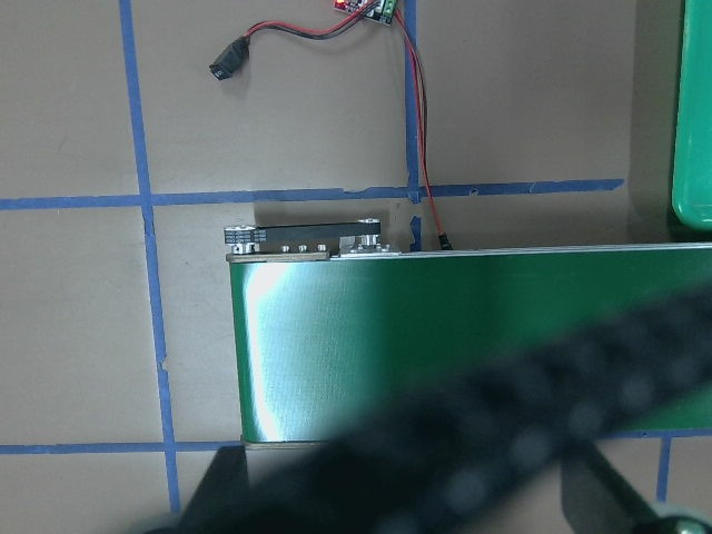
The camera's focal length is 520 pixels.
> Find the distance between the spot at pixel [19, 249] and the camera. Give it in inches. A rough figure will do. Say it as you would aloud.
Nineteen inches
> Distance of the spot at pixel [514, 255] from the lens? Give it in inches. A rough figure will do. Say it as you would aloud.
Sixteen inches
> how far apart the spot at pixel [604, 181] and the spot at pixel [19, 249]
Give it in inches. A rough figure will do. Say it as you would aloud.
Twenty-one inches
